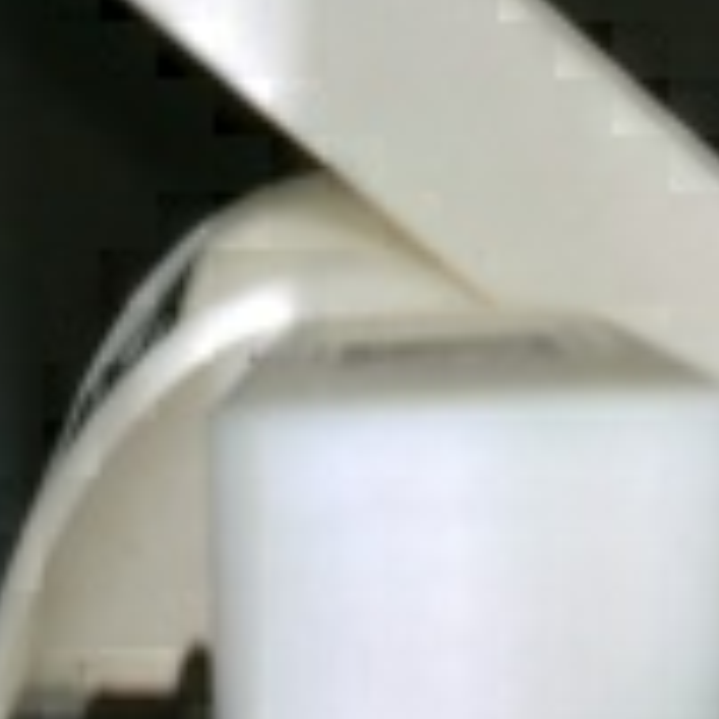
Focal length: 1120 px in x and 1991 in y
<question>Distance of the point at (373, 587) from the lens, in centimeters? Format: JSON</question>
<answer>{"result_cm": 7.8}</answer>
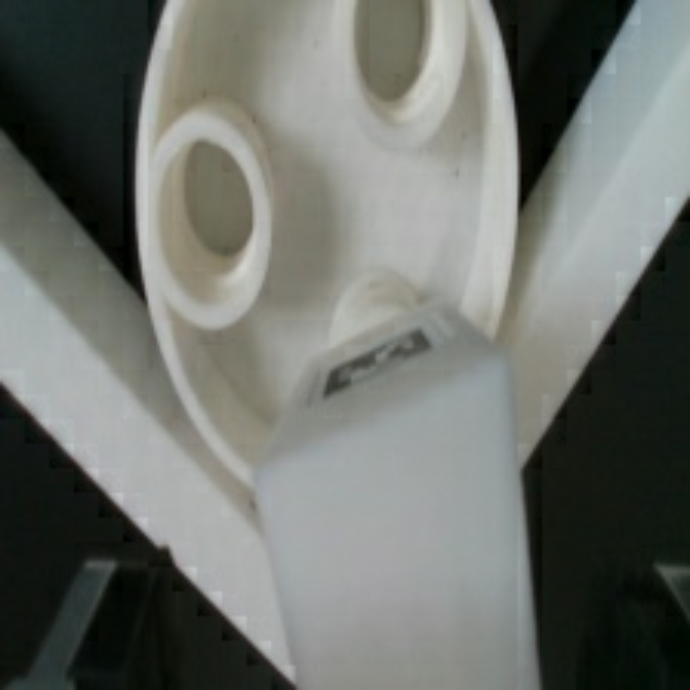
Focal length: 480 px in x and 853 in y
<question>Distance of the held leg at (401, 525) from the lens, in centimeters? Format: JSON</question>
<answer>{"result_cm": 7.0}</answer>
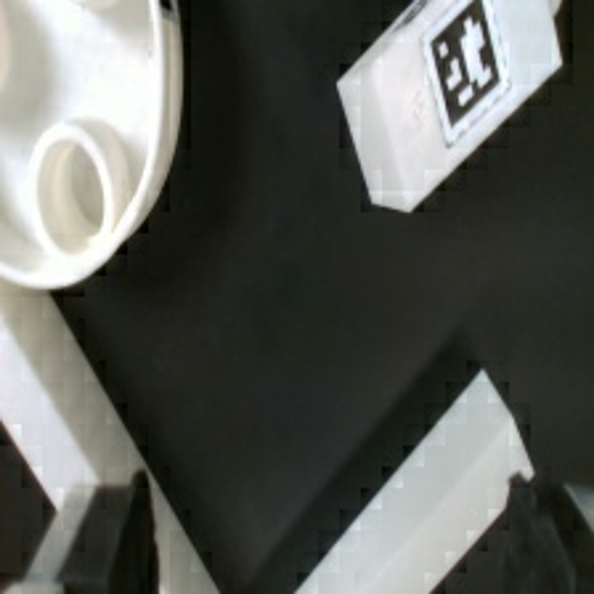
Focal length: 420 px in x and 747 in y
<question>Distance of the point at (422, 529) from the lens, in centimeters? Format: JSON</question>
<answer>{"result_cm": 19.3}</answer>
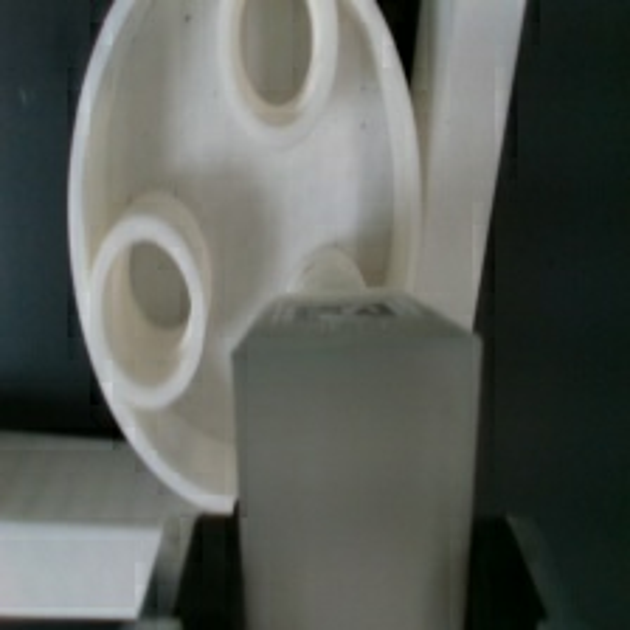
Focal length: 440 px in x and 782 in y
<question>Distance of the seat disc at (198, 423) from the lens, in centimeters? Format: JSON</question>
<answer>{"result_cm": 16.0}</answer>
